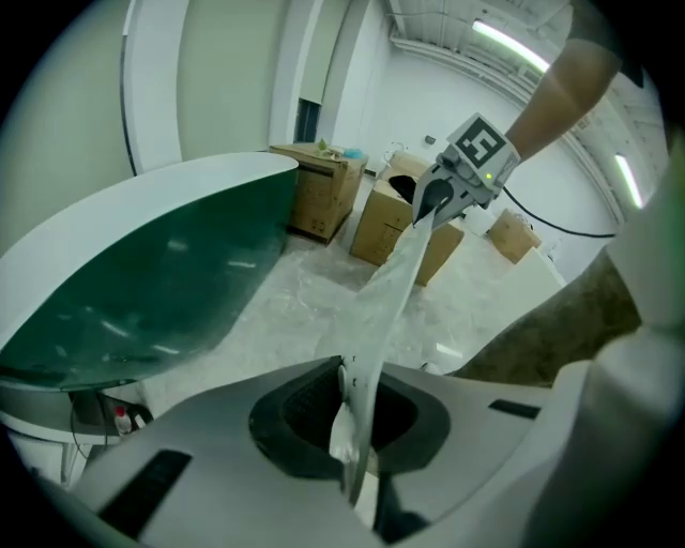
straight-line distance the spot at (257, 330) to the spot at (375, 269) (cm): 83
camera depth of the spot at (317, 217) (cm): 104
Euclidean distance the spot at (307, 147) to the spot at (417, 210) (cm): 108
